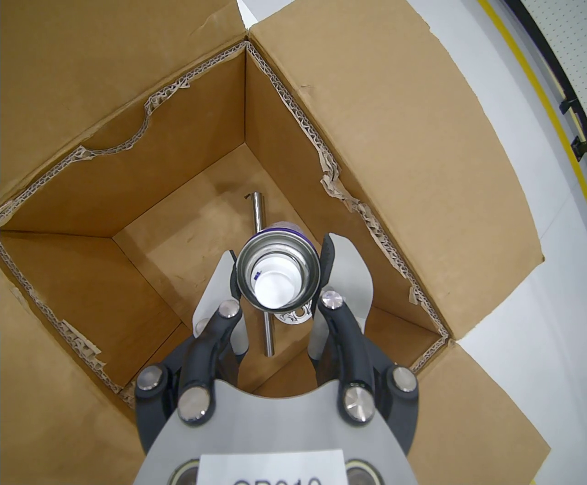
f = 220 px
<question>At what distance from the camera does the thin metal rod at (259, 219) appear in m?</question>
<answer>The depth is 0.292 metres.</answer>
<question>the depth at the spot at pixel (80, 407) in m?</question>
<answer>It's roughly 0.136 metres from the lens.</answer>
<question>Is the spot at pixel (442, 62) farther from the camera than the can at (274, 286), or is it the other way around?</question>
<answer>That's the spot at pixel (442, 62).</answer>
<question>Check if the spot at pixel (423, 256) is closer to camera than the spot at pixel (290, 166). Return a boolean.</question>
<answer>True</answer>
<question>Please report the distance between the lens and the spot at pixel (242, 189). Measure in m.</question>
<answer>Roughly 0.302 metres.</answer>
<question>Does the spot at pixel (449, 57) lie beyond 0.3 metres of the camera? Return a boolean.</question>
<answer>False</answer>
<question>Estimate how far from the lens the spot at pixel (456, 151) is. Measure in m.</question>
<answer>Roughly 0.164 metres.</answer>
